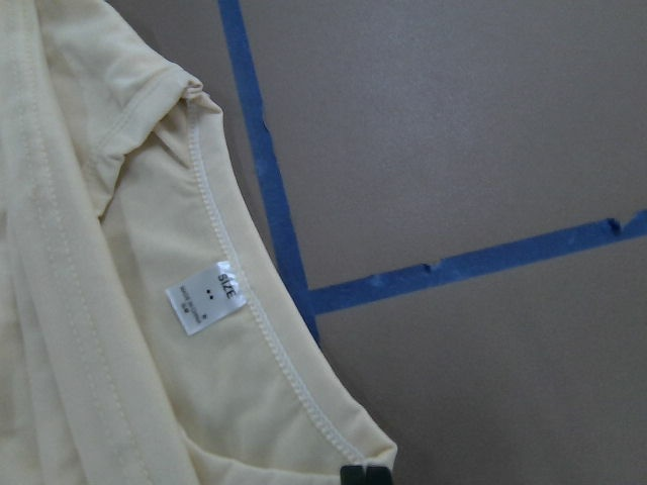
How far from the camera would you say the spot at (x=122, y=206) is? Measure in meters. Roughly 0.198 meters.
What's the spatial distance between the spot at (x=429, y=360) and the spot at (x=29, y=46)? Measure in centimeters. Just about 22.6 centimeters.
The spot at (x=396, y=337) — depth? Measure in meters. 0.174 meters or so.
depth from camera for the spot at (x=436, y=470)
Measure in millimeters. Approximately 160 millimeters.
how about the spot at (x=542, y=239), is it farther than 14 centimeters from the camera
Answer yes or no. yes
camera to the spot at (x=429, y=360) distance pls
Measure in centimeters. Its depth is about 17.1 centimeters.
